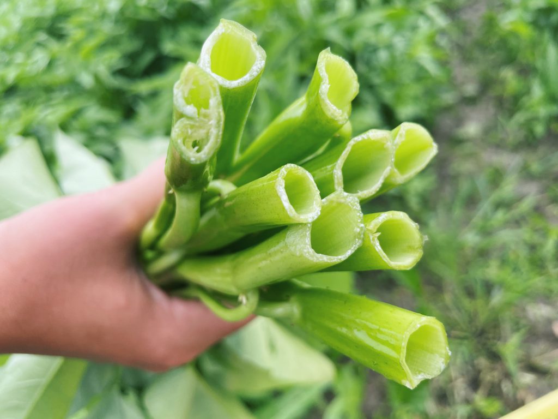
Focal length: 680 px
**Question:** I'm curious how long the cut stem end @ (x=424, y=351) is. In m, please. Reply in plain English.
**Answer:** The true length of the cut stem end @ (x=424, y=351), not its pixel size, is 0.024 meters.

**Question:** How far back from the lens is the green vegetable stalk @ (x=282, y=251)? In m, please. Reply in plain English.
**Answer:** In camera coordinates, the green vegetable stalk @ (x=282, y=251) has a depth of 0.232 meters.

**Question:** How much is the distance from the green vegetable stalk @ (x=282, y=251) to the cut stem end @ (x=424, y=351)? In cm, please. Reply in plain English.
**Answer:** The cut stem end @ (x=424, y=351) lies at a distance from the green vegetable stalk @ (x=282, y=251) of about 5.9 centimeters.

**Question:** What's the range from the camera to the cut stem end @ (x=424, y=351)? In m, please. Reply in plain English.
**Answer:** The camera sees the cut stem end @ (x=424, y=351) at a depth of 0.231 meters.

